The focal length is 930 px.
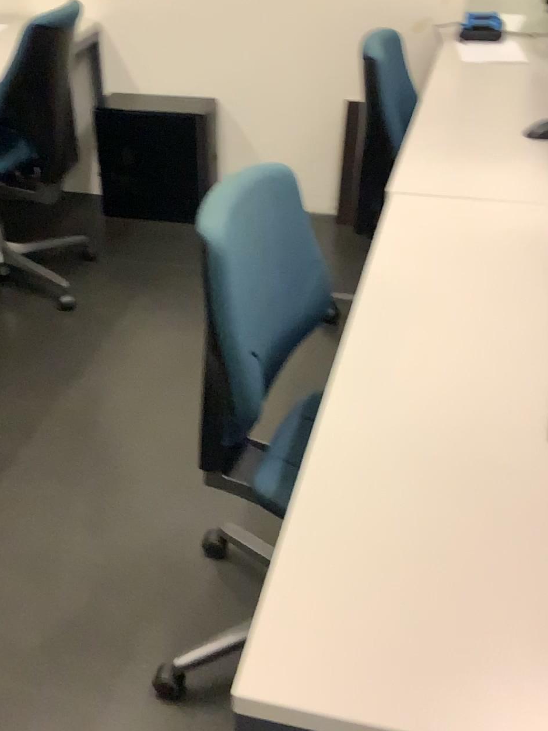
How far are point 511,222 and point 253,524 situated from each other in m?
0.89

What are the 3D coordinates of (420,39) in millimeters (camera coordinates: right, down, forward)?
(534, -1196, 3415)

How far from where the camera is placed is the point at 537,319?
5.32ft

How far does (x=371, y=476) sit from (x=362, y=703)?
37 centimetres

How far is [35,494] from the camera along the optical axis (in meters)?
2.34

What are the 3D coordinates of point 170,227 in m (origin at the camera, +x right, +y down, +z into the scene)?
(-0.44, -0.59, 3.90)

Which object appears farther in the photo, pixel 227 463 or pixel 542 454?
pixel 227 463

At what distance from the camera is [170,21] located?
3609 mm

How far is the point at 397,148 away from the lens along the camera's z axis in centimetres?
255

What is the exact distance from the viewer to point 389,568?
1089 mm

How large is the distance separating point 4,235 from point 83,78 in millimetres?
710

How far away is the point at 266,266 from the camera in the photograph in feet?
5.25

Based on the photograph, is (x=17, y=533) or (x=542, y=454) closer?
(x=542, y=454)

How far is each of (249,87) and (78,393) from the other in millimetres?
1598

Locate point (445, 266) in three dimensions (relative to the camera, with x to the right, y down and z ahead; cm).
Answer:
(33, -19, 181)

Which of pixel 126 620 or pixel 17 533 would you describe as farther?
pixel 17 533

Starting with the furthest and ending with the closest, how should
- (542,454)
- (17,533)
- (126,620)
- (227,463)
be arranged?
1. (17,533)
2. (126,620)
3. (227,463)
4. (542,454)

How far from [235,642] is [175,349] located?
1.26 metres

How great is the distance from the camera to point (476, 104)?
2.82 m

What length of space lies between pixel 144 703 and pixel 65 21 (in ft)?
8.40

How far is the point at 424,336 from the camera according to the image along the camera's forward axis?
5.18 feet

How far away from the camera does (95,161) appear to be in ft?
12.6

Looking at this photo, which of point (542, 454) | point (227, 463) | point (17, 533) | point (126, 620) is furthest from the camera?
point (17, 533)
